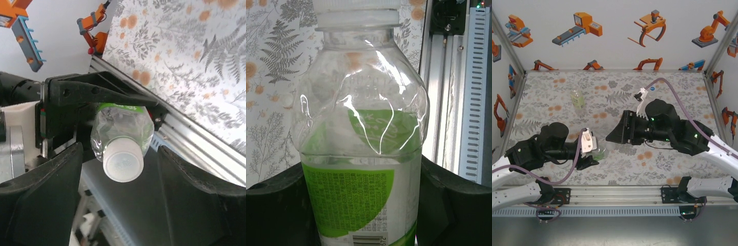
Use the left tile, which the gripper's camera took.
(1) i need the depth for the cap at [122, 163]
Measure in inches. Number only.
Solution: 6.0
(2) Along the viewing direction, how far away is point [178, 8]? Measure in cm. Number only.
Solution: 47.9
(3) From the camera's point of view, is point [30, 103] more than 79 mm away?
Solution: yep
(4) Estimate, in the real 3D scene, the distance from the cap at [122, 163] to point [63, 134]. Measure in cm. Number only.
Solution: 10.3
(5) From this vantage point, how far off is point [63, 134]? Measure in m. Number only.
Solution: 0.230
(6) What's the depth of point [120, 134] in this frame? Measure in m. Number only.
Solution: 0.175
